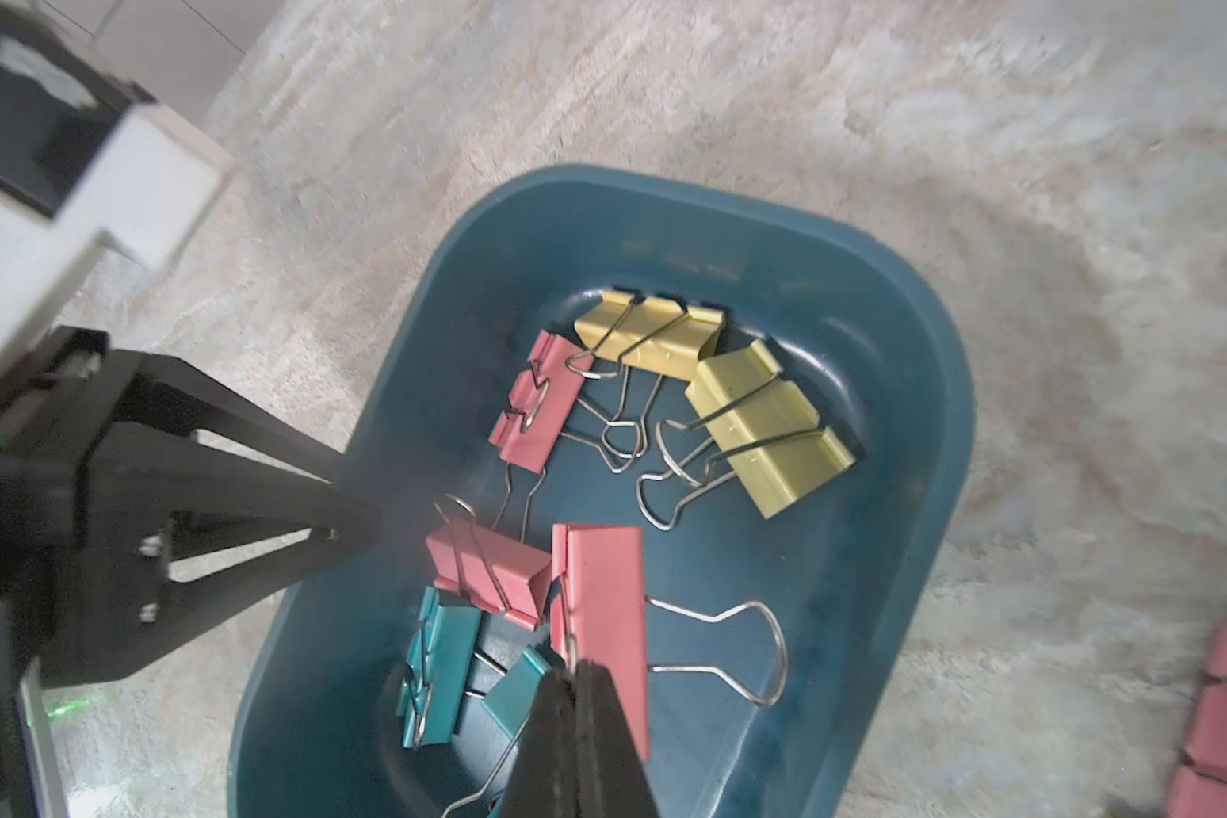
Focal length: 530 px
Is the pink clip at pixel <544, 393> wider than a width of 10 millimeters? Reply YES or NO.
YES
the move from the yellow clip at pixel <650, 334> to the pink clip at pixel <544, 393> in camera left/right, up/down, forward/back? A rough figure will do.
39 millimeters left, 20 millimeters down and 17 millimeters forward
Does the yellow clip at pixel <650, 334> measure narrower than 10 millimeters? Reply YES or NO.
NO
